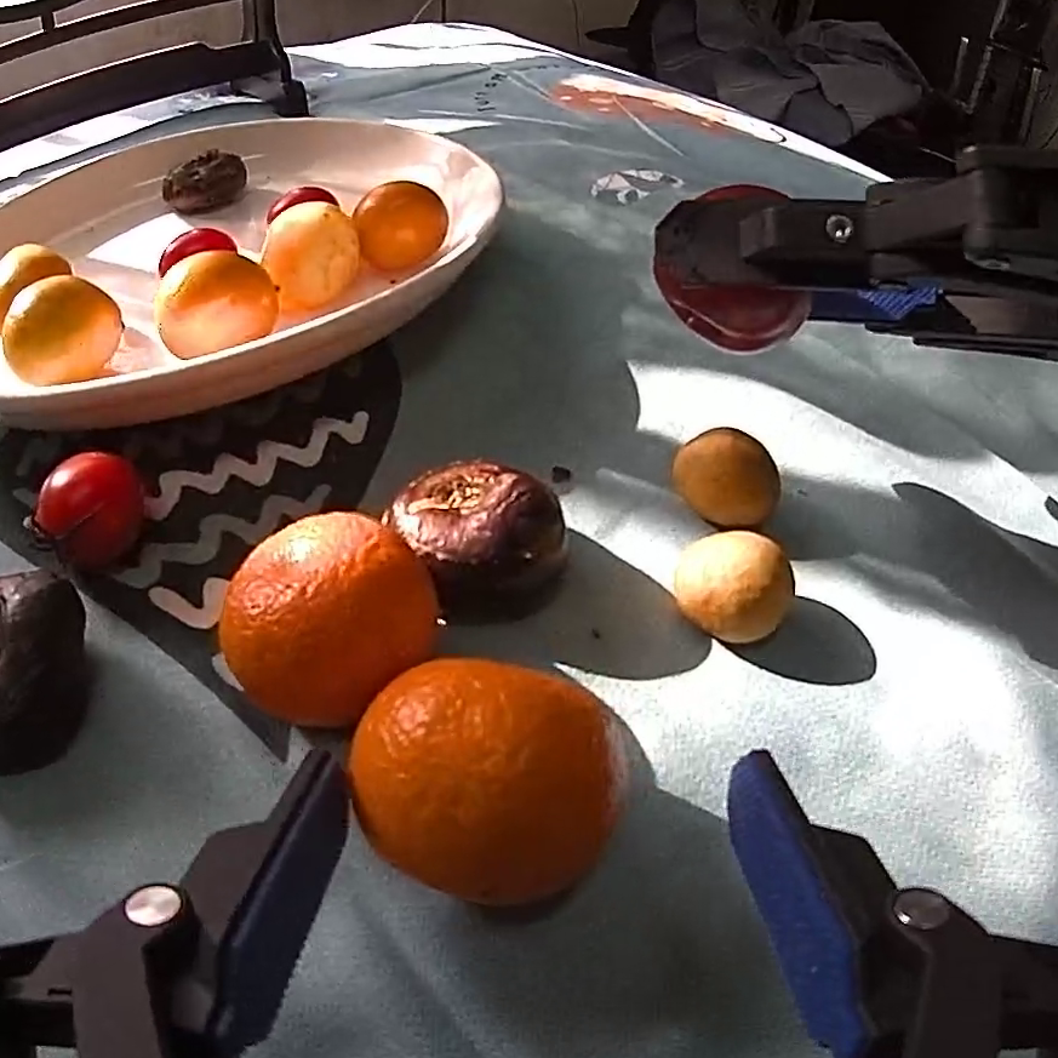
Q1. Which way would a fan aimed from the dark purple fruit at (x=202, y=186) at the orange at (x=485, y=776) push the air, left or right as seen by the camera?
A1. right

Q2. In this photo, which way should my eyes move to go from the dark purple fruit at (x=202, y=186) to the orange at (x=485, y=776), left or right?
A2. right

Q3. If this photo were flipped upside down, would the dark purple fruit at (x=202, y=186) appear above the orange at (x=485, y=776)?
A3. no

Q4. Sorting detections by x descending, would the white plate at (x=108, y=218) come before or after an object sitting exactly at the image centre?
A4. after

